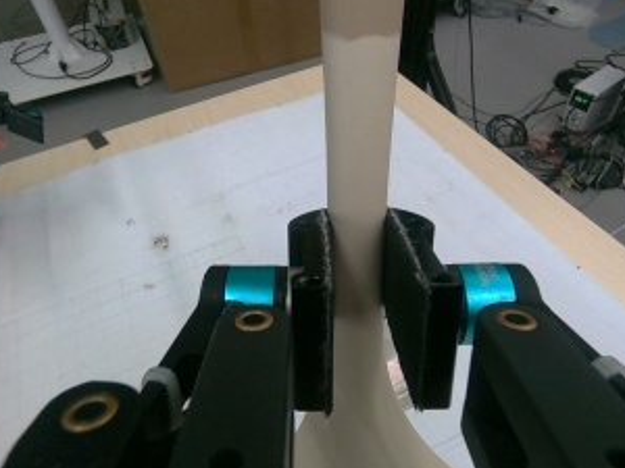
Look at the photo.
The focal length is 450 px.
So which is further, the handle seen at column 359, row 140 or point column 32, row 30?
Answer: Point column 32, row 30
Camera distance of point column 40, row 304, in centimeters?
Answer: About 42.2 cm
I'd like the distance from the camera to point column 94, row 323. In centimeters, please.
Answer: About 40.4 cm
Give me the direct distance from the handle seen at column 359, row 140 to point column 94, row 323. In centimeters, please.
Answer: About 38.6 cm
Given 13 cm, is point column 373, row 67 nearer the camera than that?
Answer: Yep
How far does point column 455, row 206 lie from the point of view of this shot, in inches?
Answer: About 18.4 in
